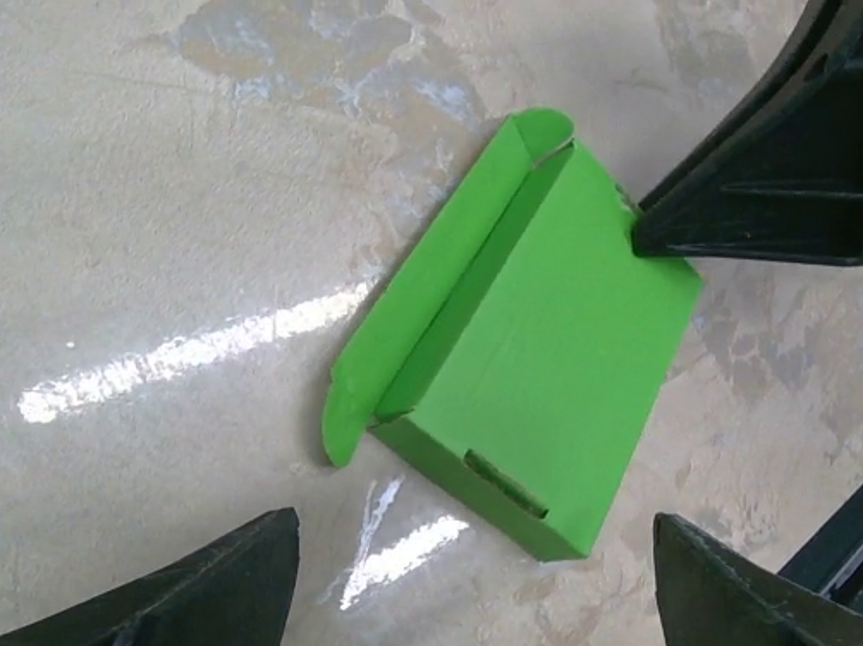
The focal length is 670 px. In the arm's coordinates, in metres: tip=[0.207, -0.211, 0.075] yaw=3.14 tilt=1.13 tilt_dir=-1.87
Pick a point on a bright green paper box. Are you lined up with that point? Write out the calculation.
Bright green paper box: pixel (508, 363)
Spot straight below the gripper: (361, 534)
Gap right in the picture ≈ 0.035 m
Gap up in the picture ≈ 0.053 m
Picture right, in the arm's axes = (cos(yaw), sin(yaw)) = (cos(3.14), sin(3.14)) = (-1.000, 0.002)
Picture up, in the arm's axes = (-sin(yaw), cos(yaw)) = (-0.002, -1.000)
Move = gap right * picture right + gap up * picture up = 0.035 * (-1.000, 0.002) + 0.053 * (-0.002, -1.000) = (-0.035, -0.053) m
Target = tip + move = (0.207, -0.211) + (-0.035, -0.053) = (0.172, -0.264) m
Distance to move = sqrt((-0.035)^2 + (-0.053)^2) = 0.064 m
Lined up (within 0.02 m)? 0.064 >= 0.02, so no
